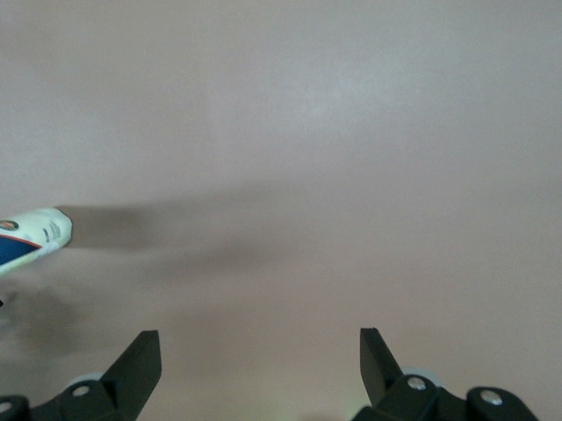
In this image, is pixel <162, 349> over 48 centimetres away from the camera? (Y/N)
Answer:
Y
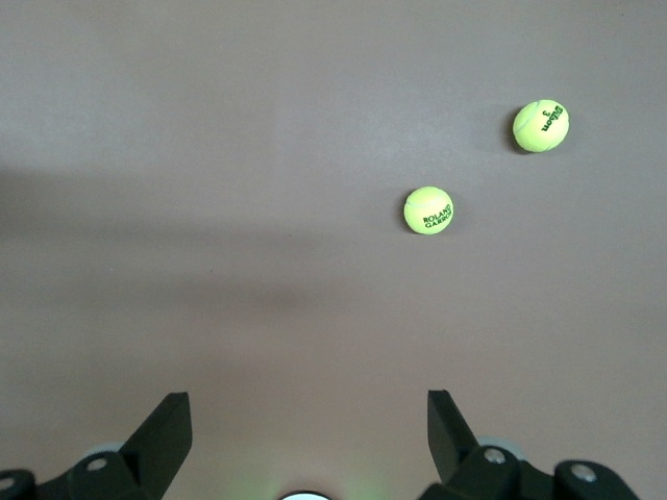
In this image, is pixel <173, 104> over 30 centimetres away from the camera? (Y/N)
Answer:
Y
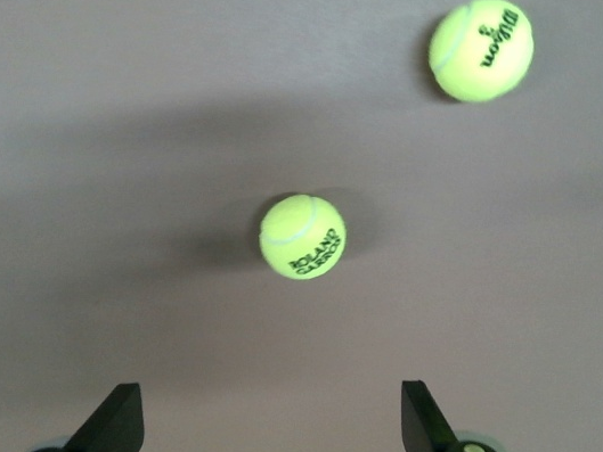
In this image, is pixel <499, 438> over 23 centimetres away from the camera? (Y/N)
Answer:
Y
